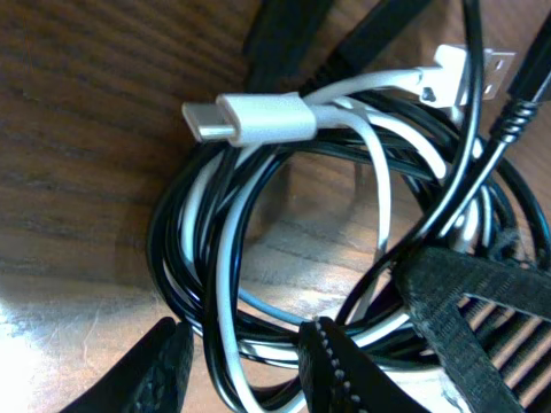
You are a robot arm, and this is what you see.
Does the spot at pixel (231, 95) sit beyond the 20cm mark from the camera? No.
